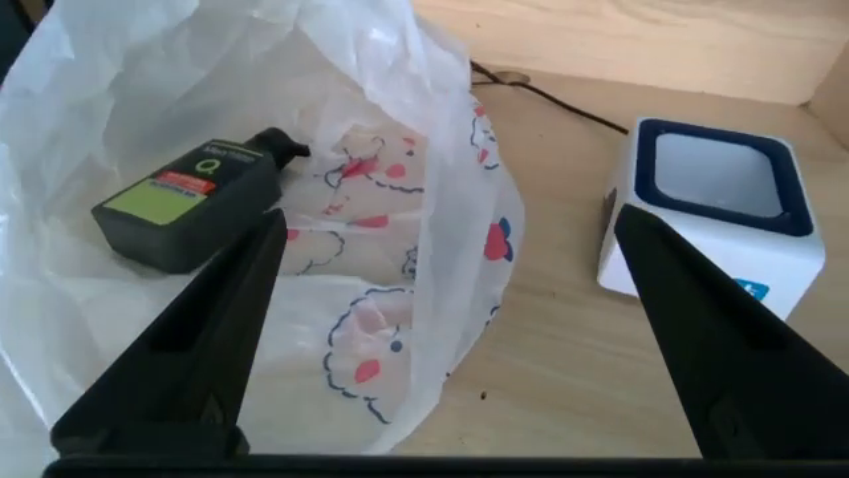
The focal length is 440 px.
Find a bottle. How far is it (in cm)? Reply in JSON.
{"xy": [190, 207], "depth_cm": 26.4}
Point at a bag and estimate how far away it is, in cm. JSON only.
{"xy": [146, 77], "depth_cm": 25.7}
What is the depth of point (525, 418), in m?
0.21
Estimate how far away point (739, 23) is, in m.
0.44
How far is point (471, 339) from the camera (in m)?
0.21
